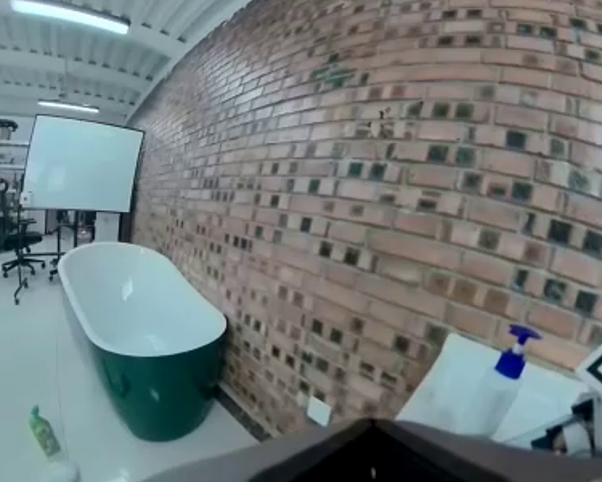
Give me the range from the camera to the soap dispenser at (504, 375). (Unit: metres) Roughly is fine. The soap dispenser at (504, 375) sits about 0.16m away.
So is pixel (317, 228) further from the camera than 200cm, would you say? No.
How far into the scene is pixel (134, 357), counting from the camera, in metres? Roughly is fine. Estimated at 0.66m.
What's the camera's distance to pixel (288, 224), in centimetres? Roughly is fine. Maybe 83cm.
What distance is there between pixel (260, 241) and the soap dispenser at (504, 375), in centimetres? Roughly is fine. Somewhere around 84cm.
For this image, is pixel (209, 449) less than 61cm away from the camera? No.
